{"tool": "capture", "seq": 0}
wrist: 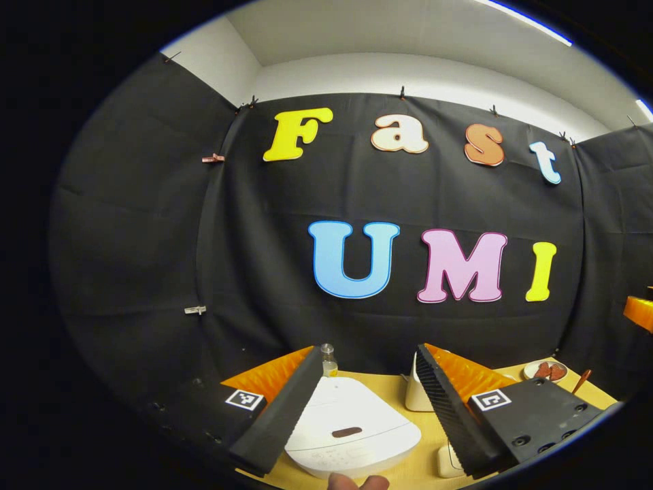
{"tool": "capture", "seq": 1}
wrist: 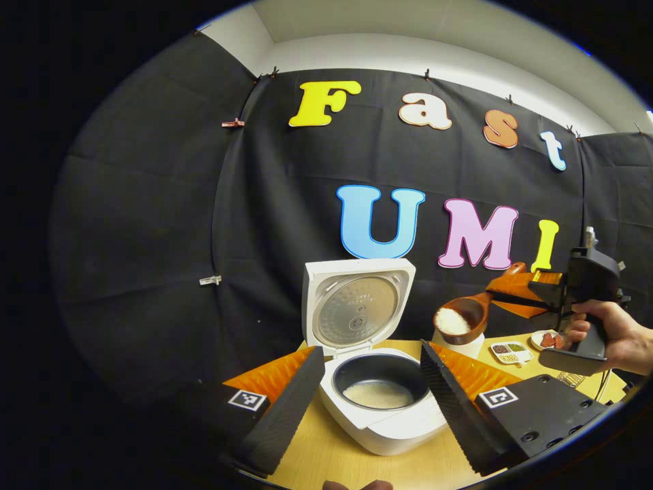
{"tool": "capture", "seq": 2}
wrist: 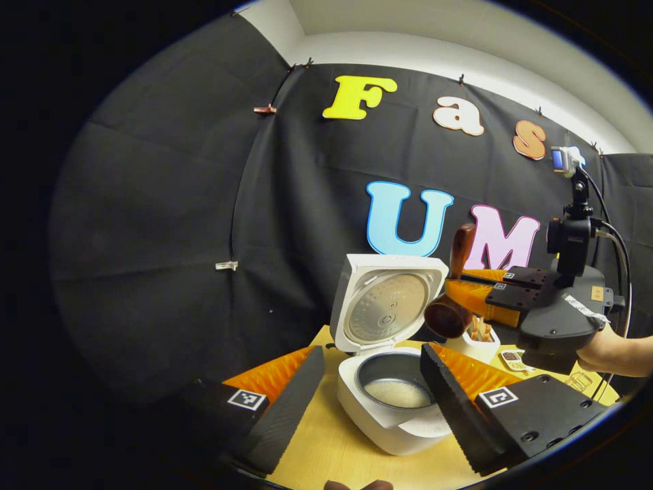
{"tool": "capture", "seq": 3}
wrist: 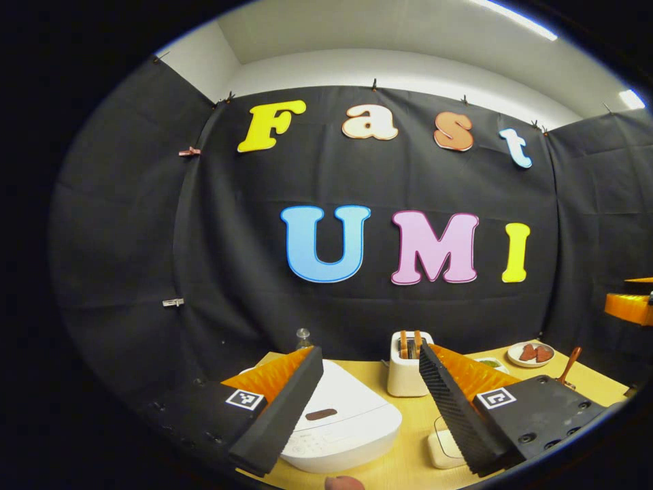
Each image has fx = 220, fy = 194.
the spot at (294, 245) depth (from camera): 78.5 cm
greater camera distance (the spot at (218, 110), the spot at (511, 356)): the spot at (218, 110)
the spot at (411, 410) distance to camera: 37.1 cm
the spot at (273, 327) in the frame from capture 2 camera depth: 87.0 cm
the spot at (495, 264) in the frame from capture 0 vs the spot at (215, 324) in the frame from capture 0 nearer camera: the spot at (495, 264) in the frame from capture 0
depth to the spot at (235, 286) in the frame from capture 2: 83.2 cm
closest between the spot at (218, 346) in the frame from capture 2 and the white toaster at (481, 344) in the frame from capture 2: the white toaster at (481, 344) in the frame from capture 2
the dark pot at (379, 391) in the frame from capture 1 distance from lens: 38.3 cm
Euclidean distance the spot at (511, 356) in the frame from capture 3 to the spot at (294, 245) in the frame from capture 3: 93.0 cm
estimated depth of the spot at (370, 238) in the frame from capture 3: 76.4 cm
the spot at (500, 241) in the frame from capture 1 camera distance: 68.9 cm
